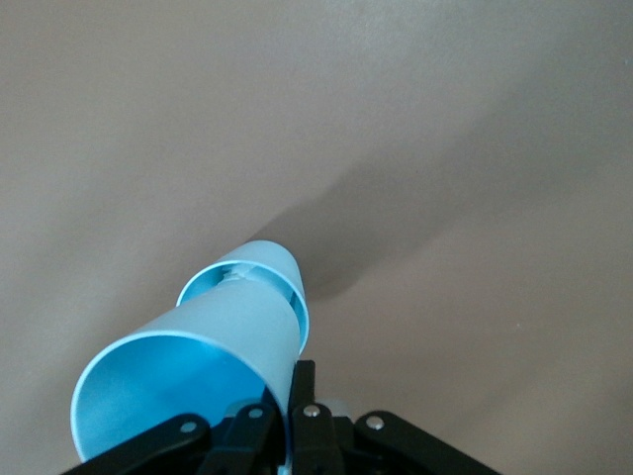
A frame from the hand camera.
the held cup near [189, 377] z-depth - 18.0 cm
